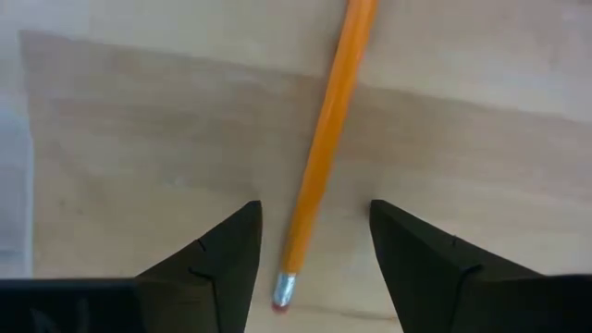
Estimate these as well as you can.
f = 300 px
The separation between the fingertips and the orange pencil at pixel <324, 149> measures 3 centimeters.
